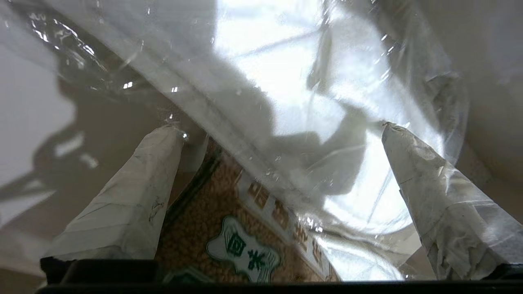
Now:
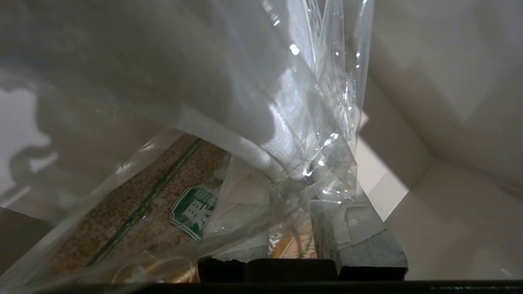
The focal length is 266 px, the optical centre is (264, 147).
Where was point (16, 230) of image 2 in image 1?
out of view
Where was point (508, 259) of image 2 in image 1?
out of view
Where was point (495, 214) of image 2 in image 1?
out of view
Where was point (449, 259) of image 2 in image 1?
out of view
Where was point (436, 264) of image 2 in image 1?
out of view
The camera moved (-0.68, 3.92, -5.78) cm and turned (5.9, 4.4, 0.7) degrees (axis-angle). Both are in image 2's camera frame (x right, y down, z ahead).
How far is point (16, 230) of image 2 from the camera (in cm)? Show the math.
Match in image 1: out of view, so can't triangulate
Depth ~ 18.7 cm
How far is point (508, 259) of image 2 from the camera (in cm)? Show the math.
Match in image 1: out of view, so can't triangulate
Depth ~ 24.2 cm
